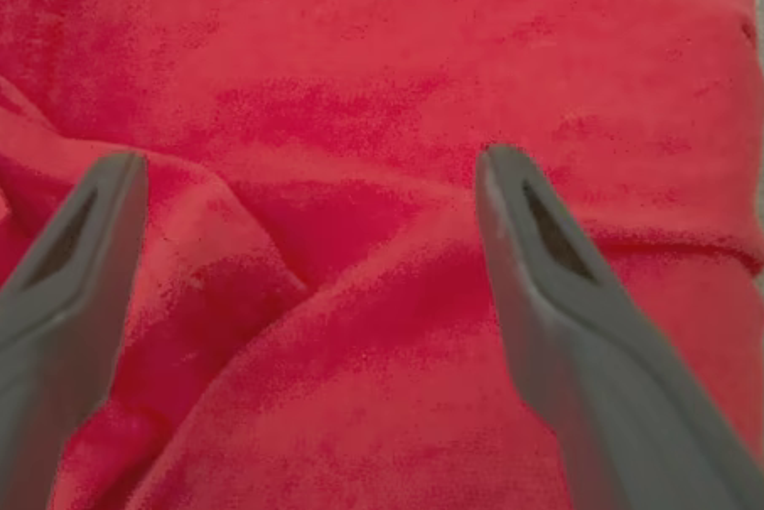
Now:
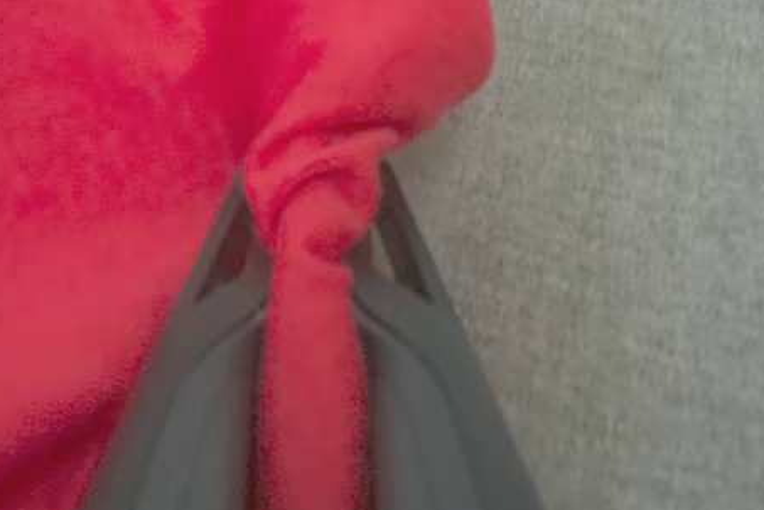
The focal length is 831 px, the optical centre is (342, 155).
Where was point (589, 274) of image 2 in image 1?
out of view
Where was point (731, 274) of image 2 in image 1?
out of view
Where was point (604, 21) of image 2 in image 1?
out of view
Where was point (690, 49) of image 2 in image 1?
out of view
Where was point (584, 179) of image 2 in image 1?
out of view
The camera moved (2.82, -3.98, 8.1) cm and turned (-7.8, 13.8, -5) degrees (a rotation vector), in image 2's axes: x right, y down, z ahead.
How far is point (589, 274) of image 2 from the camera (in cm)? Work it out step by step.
Same point in image 1: out of view, so can't triangulate
Depth ≈ 11.9 cm
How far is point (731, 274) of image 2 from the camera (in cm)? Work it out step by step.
Same point in image 1: out of view, so can't triangulate
Depth ≈ 11.9 cm
